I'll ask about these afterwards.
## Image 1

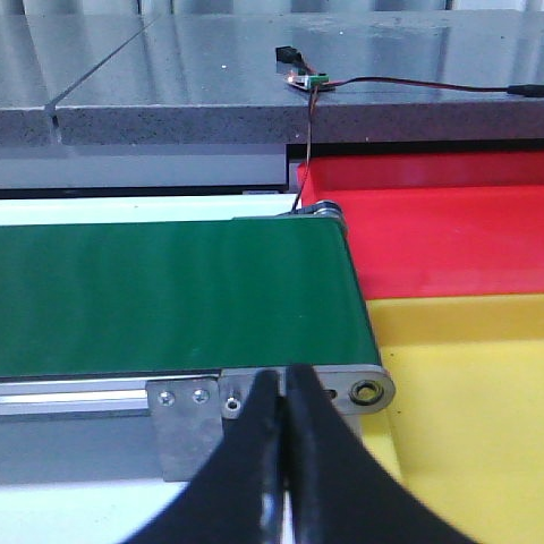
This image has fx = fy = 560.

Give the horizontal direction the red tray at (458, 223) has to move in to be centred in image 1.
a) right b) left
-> b
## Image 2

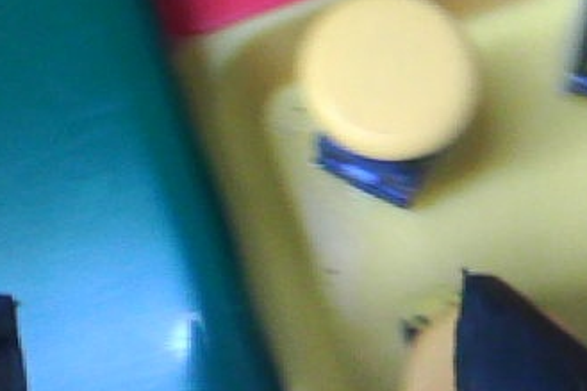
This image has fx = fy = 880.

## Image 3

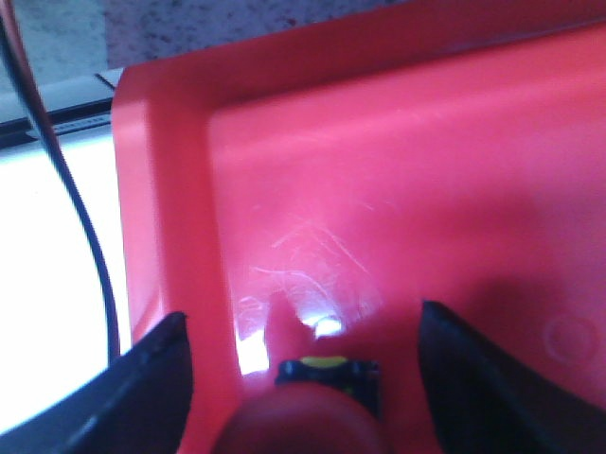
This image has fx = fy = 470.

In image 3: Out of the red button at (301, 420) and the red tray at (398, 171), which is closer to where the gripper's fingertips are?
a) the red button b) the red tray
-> a
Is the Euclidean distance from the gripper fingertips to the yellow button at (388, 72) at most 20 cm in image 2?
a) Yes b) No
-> a
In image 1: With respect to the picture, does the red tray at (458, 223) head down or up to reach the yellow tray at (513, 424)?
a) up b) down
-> b
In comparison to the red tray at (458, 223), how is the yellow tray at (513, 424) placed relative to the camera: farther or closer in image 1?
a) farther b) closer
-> b
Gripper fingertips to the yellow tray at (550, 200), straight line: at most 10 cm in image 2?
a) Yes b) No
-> b
